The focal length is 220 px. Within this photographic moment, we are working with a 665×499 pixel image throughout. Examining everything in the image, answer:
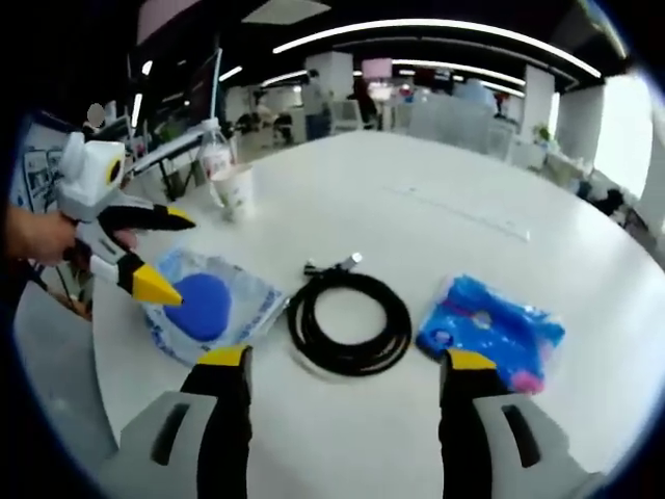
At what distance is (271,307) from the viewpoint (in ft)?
0.608

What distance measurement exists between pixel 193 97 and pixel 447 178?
85.3cm

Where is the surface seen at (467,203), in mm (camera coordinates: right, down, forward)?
(235, -94, 362)

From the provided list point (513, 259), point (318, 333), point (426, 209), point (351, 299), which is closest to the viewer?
point (318, 333)

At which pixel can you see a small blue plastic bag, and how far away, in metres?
[490,329], 0.155 metres

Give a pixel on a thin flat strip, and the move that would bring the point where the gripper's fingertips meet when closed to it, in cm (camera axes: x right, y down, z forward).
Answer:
[461,212], offset (19.3, -12.5, 20.7)

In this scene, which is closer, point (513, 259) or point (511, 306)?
point (511, 306)

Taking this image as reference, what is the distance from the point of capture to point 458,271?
232 millimetres

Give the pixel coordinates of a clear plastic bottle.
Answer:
(213, 155)

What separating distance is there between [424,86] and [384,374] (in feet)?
11.546

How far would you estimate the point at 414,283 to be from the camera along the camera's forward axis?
22.5 centimetres

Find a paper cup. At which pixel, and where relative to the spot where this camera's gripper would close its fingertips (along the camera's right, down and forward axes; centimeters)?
(235, 192), offset (-17.6, -14.8, 17.4)

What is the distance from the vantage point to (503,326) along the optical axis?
0.492 feet

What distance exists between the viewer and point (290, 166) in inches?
21.45

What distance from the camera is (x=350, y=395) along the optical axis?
141mm

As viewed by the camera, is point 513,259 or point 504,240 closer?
point 513,259

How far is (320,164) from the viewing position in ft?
1.771

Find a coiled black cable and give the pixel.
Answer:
(348, 320)

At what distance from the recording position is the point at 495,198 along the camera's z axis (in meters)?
0.386

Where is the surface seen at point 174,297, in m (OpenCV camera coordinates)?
(-0.138, 0.037, 0.140)

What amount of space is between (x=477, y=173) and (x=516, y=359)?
541 mm

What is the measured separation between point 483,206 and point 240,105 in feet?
19.936
